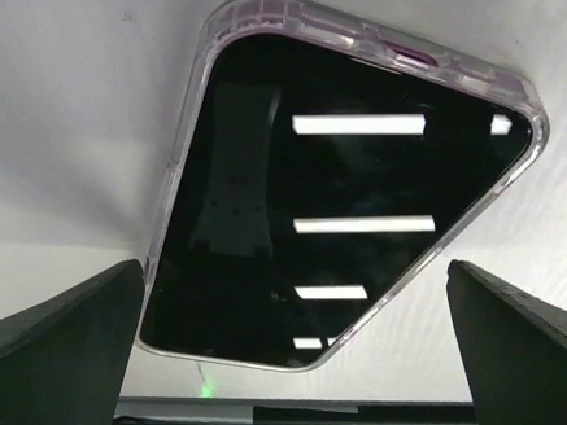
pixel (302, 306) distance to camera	169 mm
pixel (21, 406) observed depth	87 mm
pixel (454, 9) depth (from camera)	92 mm
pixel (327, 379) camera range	251 mm
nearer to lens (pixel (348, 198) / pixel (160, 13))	pixel (160, 13)
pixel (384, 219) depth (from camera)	131 mm
